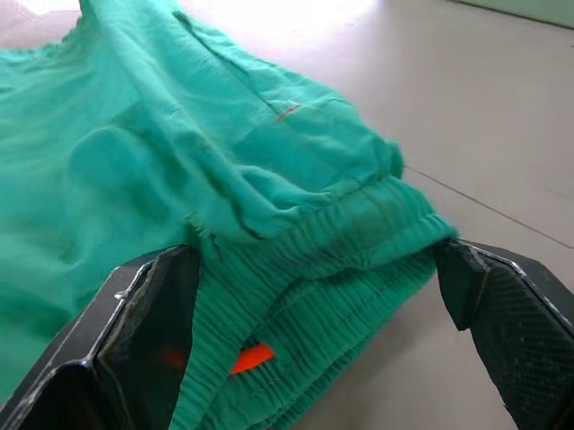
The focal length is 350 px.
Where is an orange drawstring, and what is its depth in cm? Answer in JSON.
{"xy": [250, 358], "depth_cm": 10.4}
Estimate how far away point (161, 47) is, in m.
0.183
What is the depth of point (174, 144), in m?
0.116
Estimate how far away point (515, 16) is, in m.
0.250
